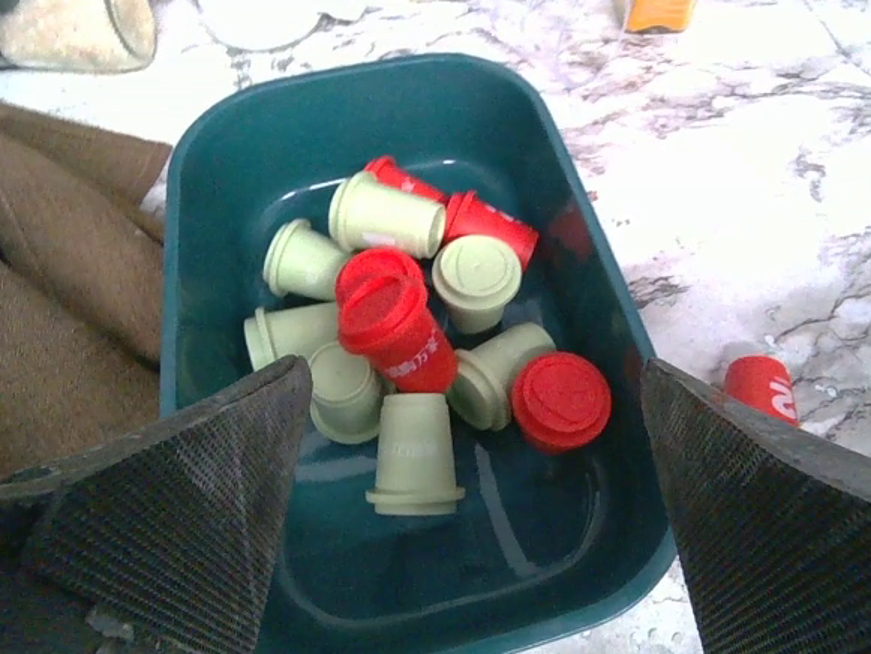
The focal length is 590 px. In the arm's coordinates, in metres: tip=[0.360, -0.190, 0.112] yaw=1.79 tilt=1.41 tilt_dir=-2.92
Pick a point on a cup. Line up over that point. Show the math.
Cup: pixel (414, 450)
Going straight down, the gripper lands at: (464, 473)
Error right in the image ≈ -0.017 m
Error up in the image ≈ 0.001 m
Image right, in the arm's axes = (cos(yaw), sin(yaw)) = (cos(1.79), sin(1.79)) = (-0.217, 0.976)
Image up, in the arm's axes = (-sin(yaw), cos(yaw)) = (-0.976, -0.217)
Move = error right × image right + error up × image up = -0.017 × (-0.217, 0.976) + 0.001 × (-0.976, -0.217) = (0.003, -0.017) m
Target = tip + move = (0.360, -0.190) + (0.003, -0.017) = (0.363, -0.207) m
Distance to move = √(0.003² + (-0.017)²) = 0.017 m
Lined up already (within 0.02 m)? 0.017 < 0.02, so yes
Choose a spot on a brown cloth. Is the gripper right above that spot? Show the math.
Brown cloth: pixel (81, 300)
Going straight down, the gripper lands at: (464, 473)
Error right in the image ≈ -0.162 m
Error up in the image ≈ 0.065 m
Image right, in the arm's axes = (cos(yaw), sin(yaw)) = (cos(1.79), sin(1.79)) = (-0.217, 0.976)
Image up, in the arm's axes = (-sin(yaw), cos(yaw)) = (-0.976, -0.217)
Move = error right × image right + error up × image up = -0.162 × (-0.217, 0.976) + 0.065 × (-0.976, -0.217) = (-0.028, -0.172) m
Target = tip + move = (0.360, -0.190) + (-0.028, -0.172) = (0.332, -0.362) m
Distance to move = √((-0.028)² + (-0.172)²) = 0.174 m
Lined up (within 0.02 m)? 0.174 ≥ 0.02, so no
